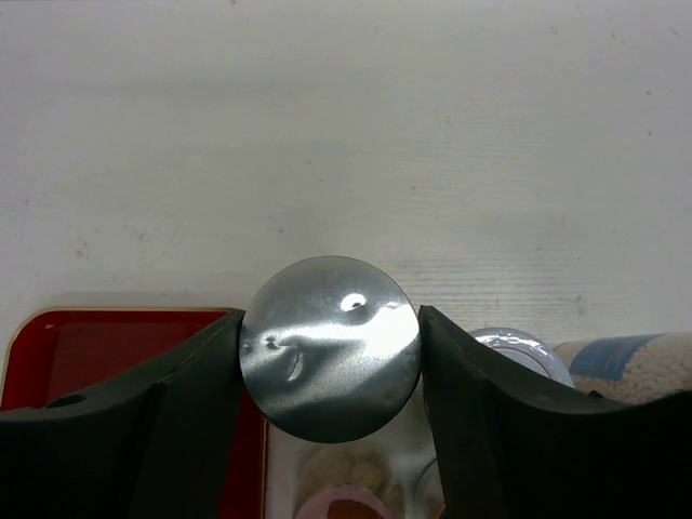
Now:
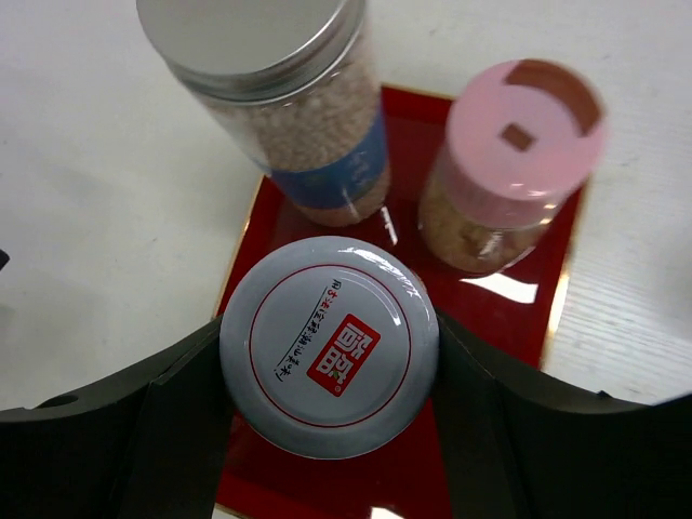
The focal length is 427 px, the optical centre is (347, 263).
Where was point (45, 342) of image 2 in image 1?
out of view
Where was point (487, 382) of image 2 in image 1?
on the gripper
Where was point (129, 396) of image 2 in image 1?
on the gripper
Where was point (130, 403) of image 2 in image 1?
on the gripper
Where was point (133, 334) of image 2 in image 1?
out of view
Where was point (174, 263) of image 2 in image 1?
out of view
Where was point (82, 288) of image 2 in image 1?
out of view
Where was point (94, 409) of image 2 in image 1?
on the gripper
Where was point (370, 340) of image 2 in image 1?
out of view
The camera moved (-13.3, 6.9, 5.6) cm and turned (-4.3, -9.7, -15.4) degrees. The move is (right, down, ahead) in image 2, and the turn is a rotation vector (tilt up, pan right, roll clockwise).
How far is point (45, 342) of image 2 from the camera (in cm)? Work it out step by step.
In image 1: out of view, so can't triangulate
Depth by eye ≈ 26.4 cm
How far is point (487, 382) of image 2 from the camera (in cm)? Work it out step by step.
In image 1: it moves with the camera, so can't triangulate
Depth by eye ≈ 8.2 cm
